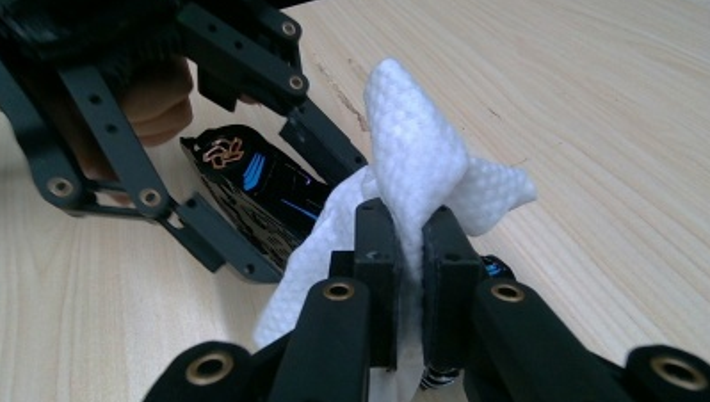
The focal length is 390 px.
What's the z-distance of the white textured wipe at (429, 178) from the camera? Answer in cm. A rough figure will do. 9 cm
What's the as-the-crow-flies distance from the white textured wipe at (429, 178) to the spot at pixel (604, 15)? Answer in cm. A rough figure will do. 34 cm
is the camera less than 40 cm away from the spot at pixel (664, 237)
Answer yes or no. yes
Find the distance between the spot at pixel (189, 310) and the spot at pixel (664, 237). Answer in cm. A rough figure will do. 23 cm
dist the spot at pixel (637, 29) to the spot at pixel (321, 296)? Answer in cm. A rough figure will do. 37 cm
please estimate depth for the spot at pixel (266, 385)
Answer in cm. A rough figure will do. 6 cm
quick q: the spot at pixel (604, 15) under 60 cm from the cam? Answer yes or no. yes
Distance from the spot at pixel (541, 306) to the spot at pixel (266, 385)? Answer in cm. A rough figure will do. 5 cm
